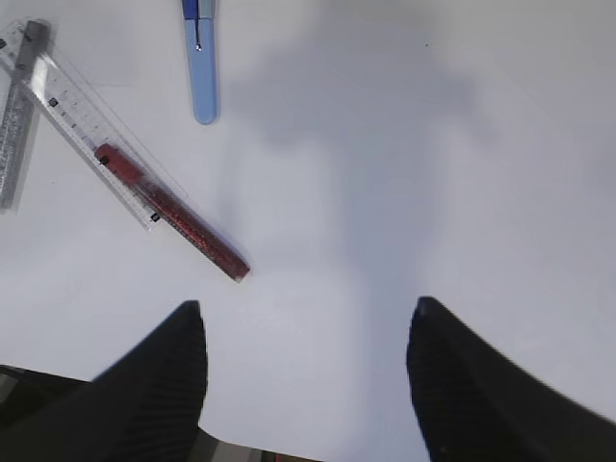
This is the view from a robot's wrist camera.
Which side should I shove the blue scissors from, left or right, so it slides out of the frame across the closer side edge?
right
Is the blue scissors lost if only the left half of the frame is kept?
no
